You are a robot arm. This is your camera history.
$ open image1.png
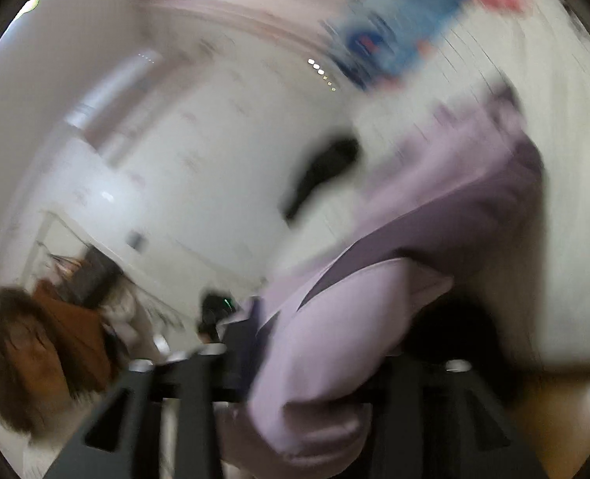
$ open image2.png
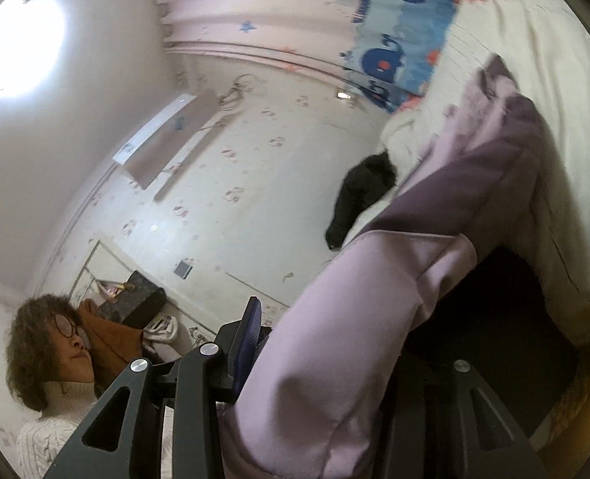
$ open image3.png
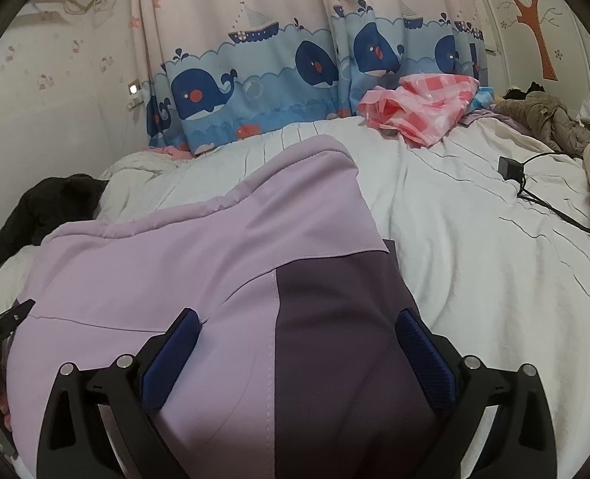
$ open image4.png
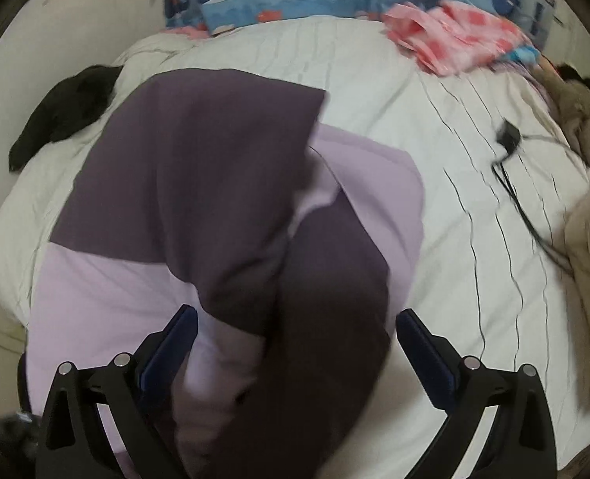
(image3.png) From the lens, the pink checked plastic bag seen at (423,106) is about 0.54 m away.
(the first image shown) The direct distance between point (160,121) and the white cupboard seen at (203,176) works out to 0.56 m.
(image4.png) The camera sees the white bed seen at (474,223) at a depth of 0.24 m.
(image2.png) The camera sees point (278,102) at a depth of 1.76 m.
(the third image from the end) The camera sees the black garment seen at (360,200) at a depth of 1.08 m.
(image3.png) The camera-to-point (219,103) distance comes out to 0.85 m.
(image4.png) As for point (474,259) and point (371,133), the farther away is point (371,133).
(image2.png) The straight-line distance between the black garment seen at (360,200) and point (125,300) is 1.41 m.
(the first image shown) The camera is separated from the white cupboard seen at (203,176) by 1.28 m.
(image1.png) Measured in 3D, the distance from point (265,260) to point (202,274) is 0.35 m.
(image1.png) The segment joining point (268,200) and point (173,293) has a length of 0.74 m.
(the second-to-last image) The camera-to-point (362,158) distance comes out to 0.45 m.
